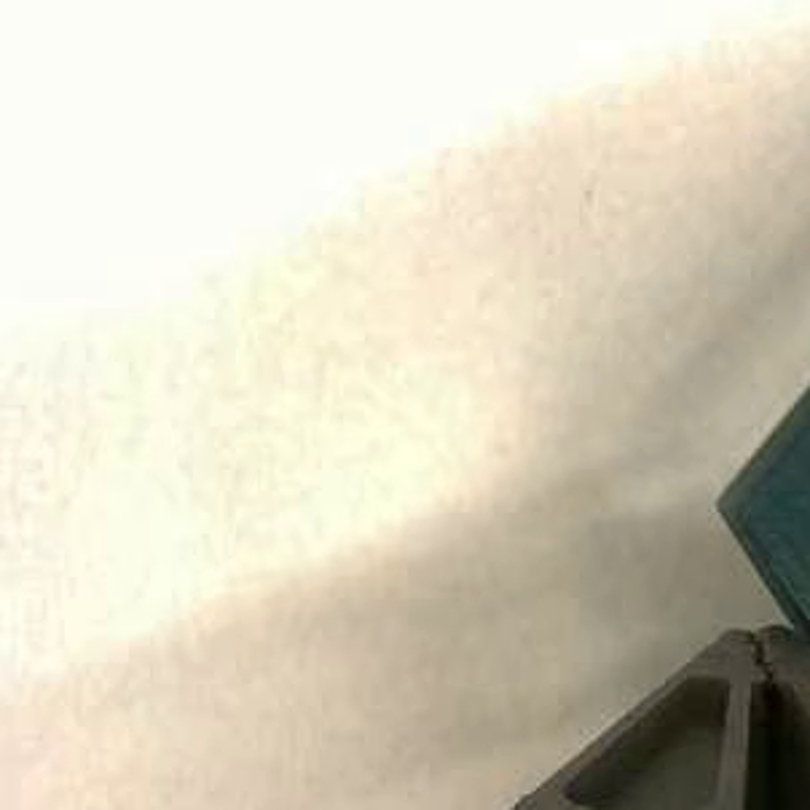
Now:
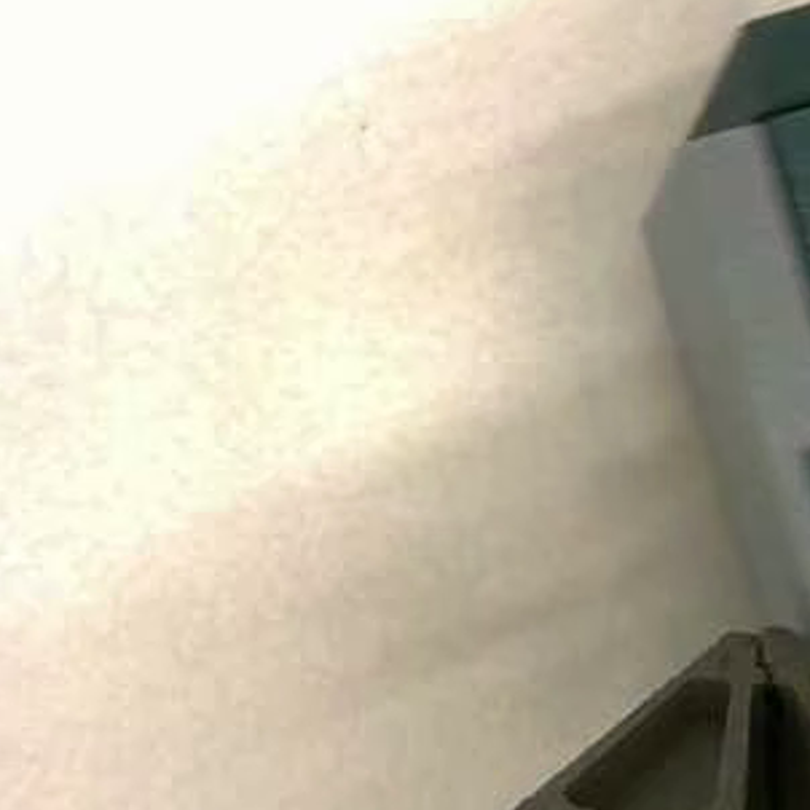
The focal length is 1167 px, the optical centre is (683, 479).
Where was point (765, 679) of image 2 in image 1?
on the gripper
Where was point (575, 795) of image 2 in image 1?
on the gripper
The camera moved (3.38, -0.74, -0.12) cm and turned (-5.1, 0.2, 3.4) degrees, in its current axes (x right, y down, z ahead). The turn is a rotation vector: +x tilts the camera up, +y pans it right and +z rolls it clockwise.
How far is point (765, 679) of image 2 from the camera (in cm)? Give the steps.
Same point in image 1: it moves with the camera, so can't triangulate
Depth ≈ 12.2 cm
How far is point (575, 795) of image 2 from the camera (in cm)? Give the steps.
Same point in image 1: it moves with the camera, so can't triangulate
Depth ≈ 9.2 cm
